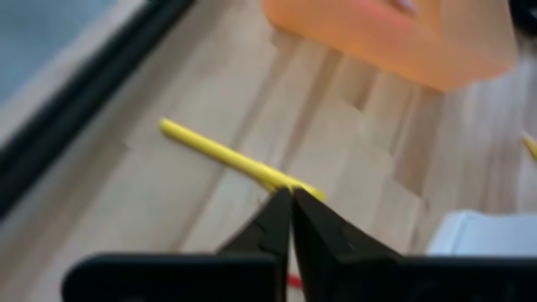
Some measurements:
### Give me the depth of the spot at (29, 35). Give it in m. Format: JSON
{"answer_m": 0.184}

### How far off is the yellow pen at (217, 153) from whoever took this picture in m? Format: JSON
{"answer_m": 0.203}

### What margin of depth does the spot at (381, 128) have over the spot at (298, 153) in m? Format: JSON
{"answer_m": 0.039}

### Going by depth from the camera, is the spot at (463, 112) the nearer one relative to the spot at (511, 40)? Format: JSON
{"answer": false}

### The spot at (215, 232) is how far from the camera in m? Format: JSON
{"answer_m": 0.192}

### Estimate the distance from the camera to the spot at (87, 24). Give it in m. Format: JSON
{"answer_m": 0.199}

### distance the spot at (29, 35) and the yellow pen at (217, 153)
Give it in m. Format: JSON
{"answer_m": 0.150}

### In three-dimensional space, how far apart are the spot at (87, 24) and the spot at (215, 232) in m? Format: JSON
{"answer_m": 0.180}

